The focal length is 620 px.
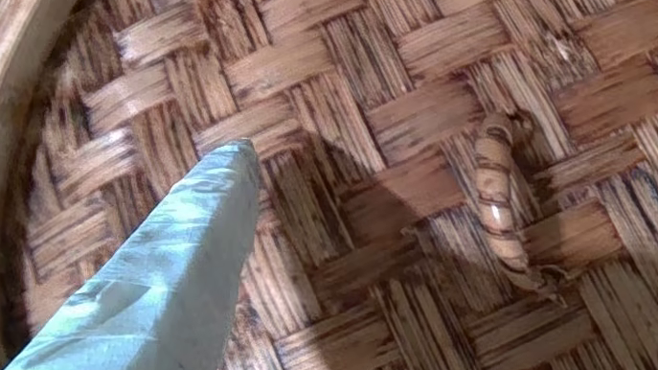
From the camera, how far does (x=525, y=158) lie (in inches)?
5.17

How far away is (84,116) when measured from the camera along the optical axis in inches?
6.48

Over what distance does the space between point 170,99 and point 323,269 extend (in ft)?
0.19

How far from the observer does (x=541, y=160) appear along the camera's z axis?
131 mm

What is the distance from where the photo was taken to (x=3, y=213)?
0.542 ft

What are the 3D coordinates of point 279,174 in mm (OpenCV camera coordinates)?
(-11, -2, 147)

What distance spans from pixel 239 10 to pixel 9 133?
0.210ft

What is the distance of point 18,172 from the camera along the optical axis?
0.17 meters

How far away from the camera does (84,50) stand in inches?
6.65

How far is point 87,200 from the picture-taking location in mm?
159

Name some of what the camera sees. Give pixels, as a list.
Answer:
- lid (420, 15)

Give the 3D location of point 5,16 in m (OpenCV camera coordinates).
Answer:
(-0.078, -0.041, 0.166)

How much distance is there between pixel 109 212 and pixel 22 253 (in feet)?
0.08

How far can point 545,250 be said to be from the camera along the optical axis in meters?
0.13
